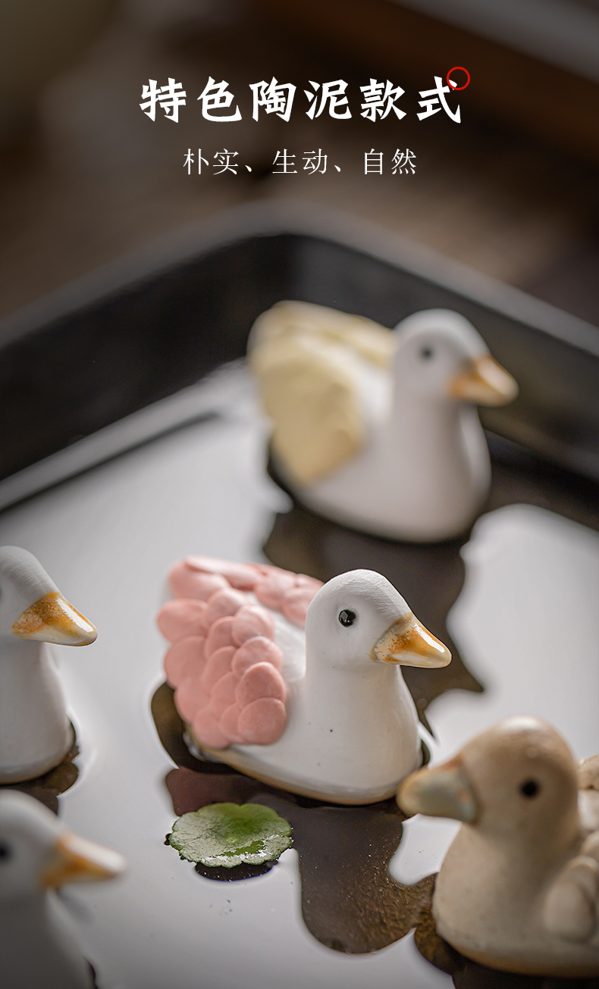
1. Is the breadth of the ceramic duck figurine at pixel 297,675 smaller than 5 cm? Reply YES or NO.
YES
2. How far from the camera would you say the beige duck at pixel 378,417 is, in cm?
29.5
3. What's the distance to the ceramic duck figurine at pixel 297,675 from the camera position, in cm?
24.4
